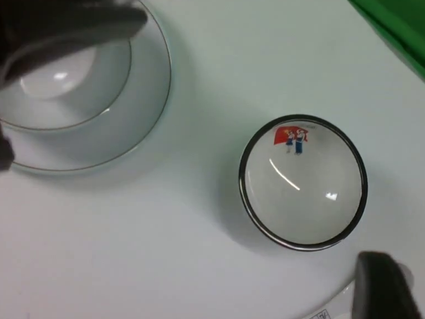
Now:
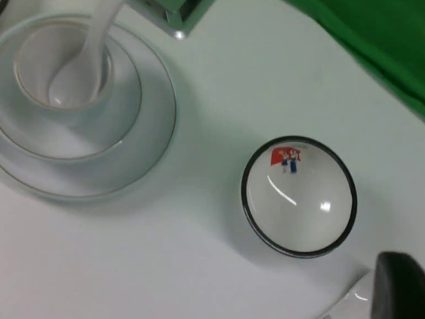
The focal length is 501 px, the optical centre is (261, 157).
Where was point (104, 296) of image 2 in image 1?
[83, 280]
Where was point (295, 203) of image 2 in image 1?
[297, 188]
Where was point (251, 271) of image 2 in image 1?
[246, 259]
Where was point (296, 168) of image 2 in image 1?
[302, 149]
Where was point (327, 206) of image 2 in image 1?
[333, 193]
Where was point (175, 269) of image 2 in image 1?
[162, 254]
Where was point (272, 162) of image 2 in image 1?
[276, 142]
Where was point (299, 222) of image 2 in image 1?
[301, 210]
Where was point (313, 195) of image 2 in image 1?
[318, 180]
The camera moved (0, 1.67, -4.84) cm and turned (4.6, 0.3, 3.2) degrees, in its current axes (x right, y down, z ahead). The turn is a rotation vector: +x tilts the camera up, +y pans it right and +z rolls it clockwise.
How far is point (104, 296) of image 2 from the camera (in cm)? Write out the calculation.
Match in image 1: (83, 280)
Lens distortion: small
Corrected for the turn = (83, 280) rotated by (-4.6, -0.3, -3.2) degrees = (84, 334)
Parallax in y = 334 - 296 = 38 px
Pixels from centre = 334 - 157 = 177 px
Depth = (focal length * move down - pixels from centre * move ahead) / parallax = (501 * 1.67 - 177 * (-4.84)) / 38 = (836.67 - (-856.68)) / 38 = 1693.35 / 38 = 44.6 cm
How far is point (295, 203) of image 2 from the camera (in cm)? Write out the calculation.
Match in image 1: (297, 188)
Lens distortion: small
Corrected for the turn = (297, 188) rotated by (-4.6, -0.3, -3.2) degrees = (297, 227)
Parallax in y = 227 - 203 = 24 px
Pixels from centre = 227 - 157 = 70 px
Depth = (focal length * move down - pixels from centre * move ahead) / parallax = (501 * 1.67 - 70 * (-4.84)) / 24 = (836.67 - (-338.8)) / 24 = 1175.47 / 24 = 49.0 cm
